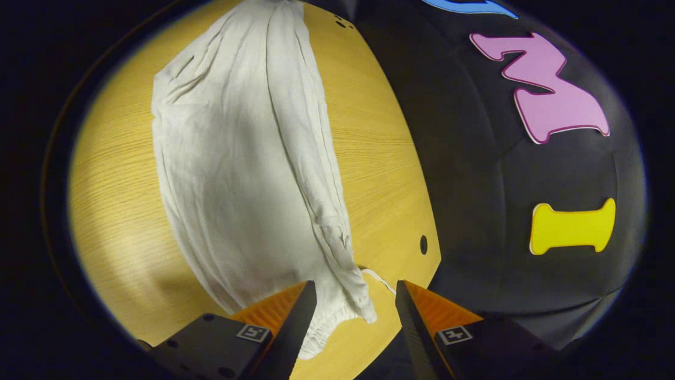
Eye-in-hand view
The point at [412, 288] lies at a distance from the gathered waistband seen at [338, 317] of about 5.3 inches.
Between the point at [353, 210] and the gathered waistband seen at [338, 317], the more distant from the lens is the point at [353, 210].
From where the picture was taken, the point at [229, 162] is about 6.2 inches away.
